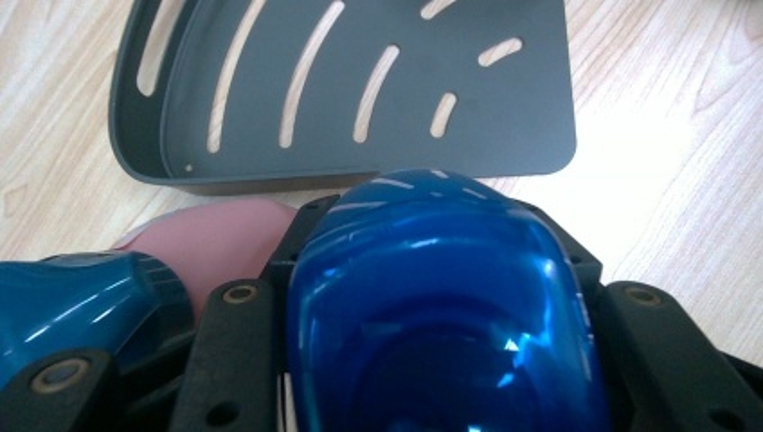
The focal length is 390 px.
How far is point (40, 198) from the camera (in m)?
0.221
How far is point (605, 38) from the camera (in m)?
0.204
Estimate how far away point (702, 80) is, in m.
0.200
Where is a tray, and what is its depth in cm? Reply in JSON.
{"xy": [398, 60], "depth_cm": 21.0}
